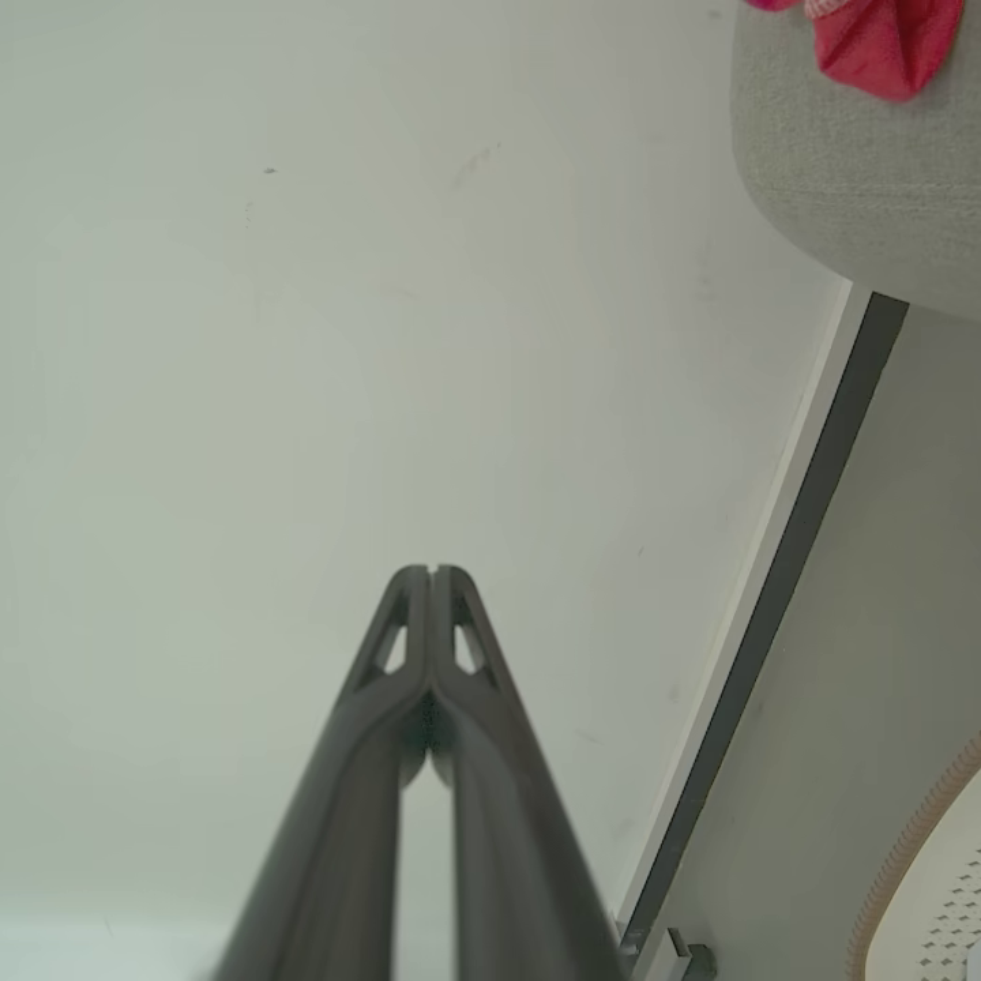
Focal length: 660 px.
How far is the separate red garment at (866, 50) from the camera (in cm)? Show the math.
True size: about 3.6 cm
Opposite edges: (816, 50), (948, 50)
Size in pixels = 948 - 816 = 132 px
Distance = focal length * true size / size in pixels = 660 * 3.6 / 132 = 18.0 cm
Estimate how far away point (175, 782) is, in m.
0.836
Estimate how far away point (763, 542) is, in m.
0.722
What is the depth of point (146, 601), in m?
0.715
